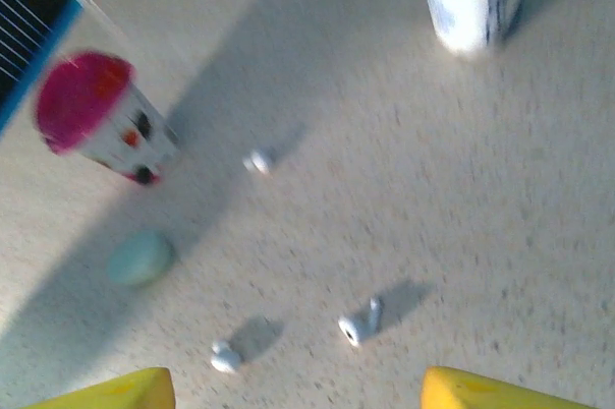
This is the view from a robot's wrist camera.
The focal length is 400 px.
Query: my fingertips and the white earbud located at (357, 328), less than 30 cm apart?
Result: yes
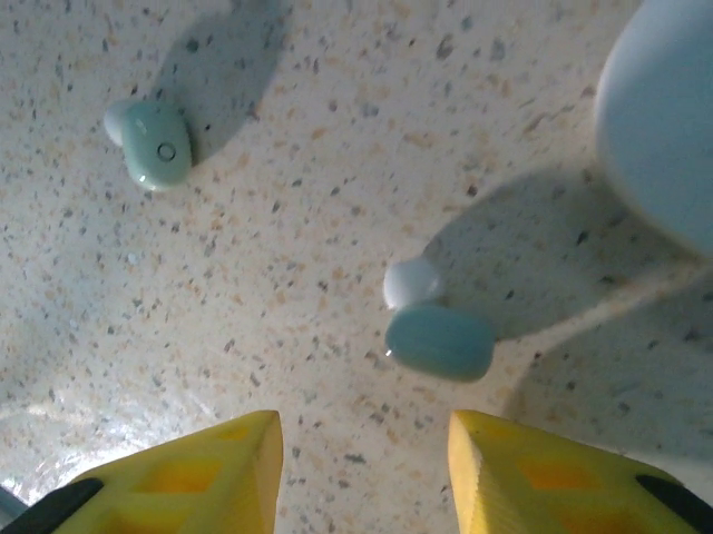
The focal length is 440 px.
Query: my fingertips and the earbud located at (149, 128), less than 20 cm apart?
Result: yes
